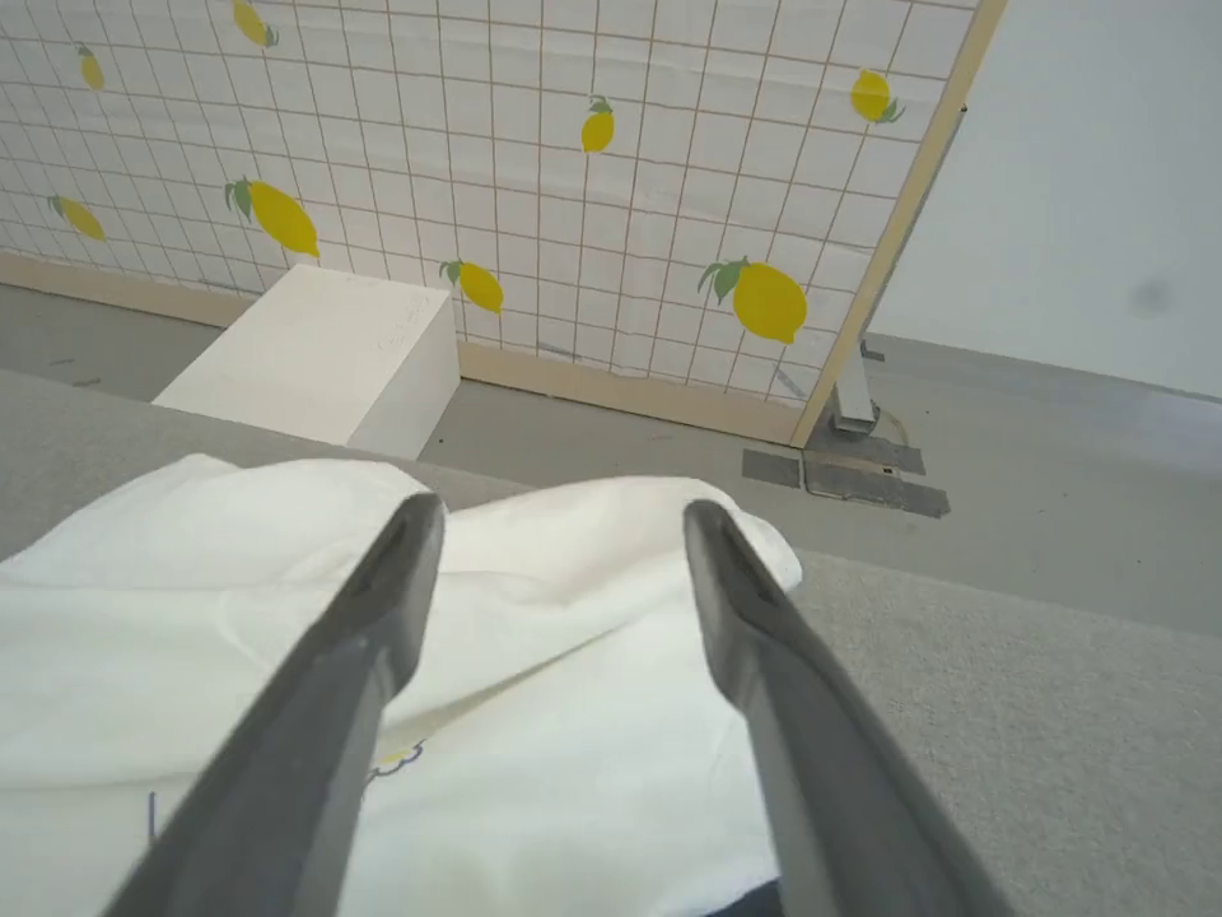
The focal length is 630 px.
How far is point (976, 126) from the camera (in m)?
0.669
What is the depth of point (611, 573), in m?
0.221
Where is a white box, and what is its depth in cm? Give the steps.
Location: (325, 358)
Edge pixels: (223, 333), (459, 381)
Apparent size = √((459 − 223)² + (381 − 333)²) = 241 px
Real size ≈ 29.2 cm
Distance = focal length × real size ÷ apparent size = 630 × 29.2 ÷ 241 = 76.3 cm
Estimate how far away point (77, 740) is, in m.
0.196
